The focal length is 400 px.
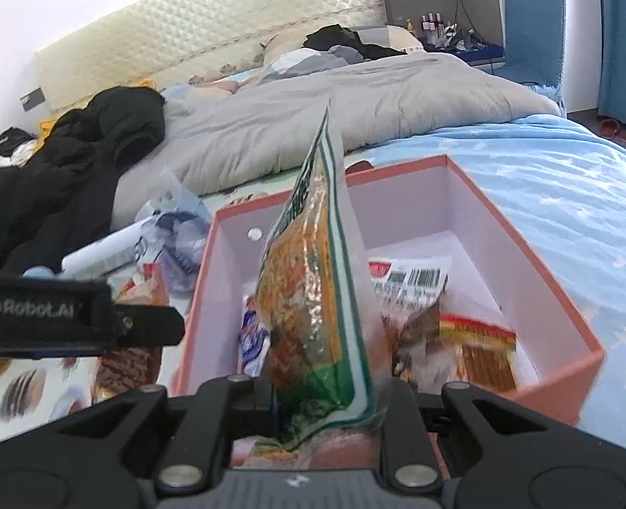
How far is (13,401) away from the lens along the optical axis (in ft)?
1.496

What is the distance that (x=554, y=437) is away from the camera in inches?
2.32

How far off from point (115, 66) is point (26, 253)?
4.654 feet

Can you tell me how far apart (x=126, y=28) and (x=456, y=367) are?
2018 millimetres

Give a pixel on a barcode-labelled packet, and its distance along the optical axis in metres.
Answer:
[411,282], 0.399 metres

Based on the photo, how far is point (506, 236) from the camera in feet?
1.151

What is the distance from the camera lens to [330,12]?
5.620ft

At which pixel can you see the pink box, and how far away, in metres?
(558, 308), 0.272 metres

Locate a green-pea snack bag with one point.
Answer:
(315, 308)

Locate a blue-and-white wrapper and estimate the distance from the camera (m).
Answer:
(252, 337), 0.415 m

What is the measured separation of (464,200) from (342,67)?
0.864 meters

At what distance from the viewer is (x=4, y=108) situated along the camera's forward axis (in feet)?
5.564

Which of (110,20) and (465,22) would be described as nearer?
(110,20)

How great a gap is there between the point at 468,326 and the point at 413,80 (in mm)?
742

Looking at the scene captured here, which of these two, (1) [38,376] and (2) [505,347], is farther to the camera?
(1) [38,376]

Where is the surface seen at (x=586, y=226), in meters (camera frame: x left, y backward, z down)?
(-0.390, -0.476, -0.043)

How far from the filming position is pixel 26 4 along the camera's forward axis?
4.619 feet

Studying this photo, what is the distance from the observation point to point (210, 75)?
1.790 meters

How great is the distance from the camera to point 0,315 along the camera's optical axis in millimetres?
92

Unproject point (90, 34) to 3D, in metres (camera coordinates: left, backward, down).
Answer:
(1.090, -1.548, -1.105)

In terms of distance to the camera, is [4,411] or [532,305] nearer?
[532,305]
